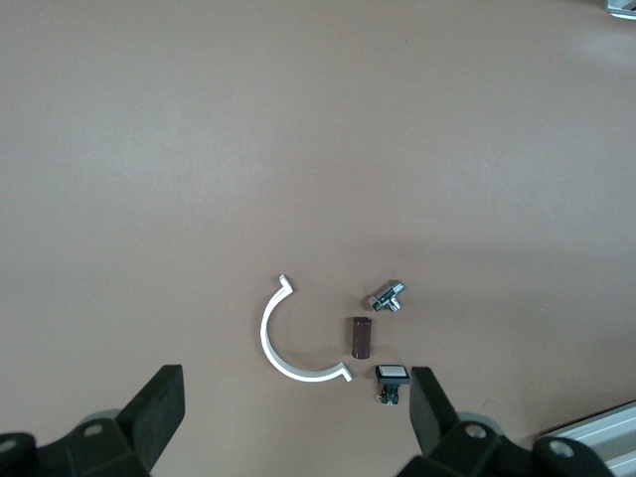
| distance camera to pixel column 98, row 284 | 59 centimeters. |
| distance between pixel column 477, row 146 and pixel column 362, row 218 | 21 centimeters. |
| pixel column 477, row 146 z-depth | 60 centimeters. |
